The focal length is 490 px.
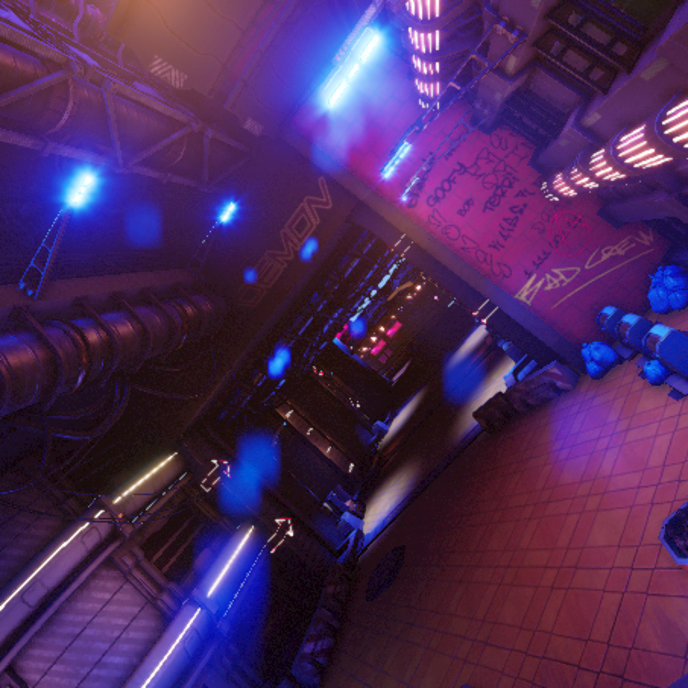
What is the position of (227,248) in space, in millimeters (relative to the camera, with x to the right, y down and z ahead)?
(-4933, -4032, 19511)

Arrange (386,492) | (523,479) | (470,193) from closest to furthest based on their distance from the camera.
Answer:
(523,479)
(470,193)
(386,492)

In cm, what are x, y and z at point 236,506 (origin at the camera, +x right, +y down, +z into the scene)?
(-489, 706, 2187)

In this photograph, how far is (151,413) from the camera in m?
21.6

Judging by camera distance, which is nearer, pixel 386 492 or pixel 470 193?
pixel 470 193

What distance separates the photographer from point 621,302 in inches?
609

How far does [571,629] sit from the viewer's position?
935cm

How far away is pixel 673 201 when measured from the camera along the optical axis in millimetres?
10329

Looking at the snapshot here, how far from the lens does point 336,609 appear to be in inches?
739

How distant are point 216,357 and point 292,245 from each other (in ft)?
19.1

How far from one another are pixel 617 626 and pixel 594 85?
8989 millimetres

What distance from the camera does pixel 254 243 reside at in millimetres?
19185

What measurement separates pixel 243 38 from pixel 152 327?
840cm

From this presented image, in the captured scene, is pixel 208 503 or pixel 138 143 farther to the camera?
pixel 208 503

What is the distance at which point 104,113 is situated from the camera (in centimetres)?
1086

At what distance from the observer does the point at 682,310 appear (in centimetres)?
1373

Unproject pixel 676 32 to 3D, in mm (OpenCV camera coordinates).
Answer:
(3792, -3610, 5681)

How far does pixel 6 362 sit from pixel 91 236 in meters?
13.8

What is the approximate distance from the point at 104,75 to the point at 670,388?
14456 mm

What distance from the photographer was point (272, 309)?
19.3 meters

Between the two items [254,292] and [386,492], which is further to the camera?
[386,492]

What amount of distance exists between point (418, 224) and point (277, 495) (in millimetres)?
14787

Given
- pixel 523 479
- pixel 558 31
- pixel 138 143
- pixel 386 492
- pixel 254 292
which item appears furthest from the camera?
pixel 386 492
